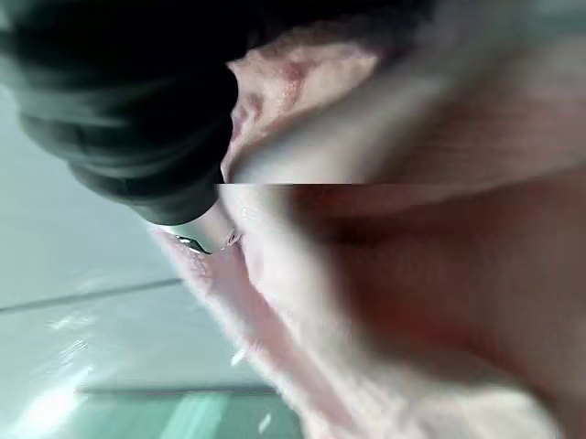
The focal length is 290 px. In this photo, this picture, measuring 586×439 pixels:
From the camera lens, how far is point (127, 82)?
0.139ft

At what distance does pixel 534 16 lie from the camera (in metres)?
0.115

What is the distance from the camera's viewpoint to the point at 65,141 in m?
0.050

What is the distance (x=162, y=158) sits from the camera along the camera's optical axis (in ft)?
0.174

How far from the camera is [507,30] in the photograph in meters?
0.118

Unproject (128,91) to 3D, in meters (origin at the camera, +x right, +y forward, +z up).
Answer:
(-0.022, 0.043, 0.021)

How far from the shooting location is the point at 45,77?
38mm

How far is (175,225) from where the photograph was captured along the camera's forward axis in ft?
0.273

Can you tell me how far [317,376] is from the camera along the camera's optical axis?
198 mm

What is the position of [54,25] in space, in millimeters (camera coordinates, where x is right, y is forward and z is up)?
(-27, 35, 25)

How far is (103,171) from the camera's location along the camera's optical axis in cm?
5.4

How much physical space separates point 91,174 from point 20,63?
23mm

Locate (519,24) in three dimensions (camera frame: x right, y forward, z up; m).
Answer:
(0.099, 0.117, 0.086)
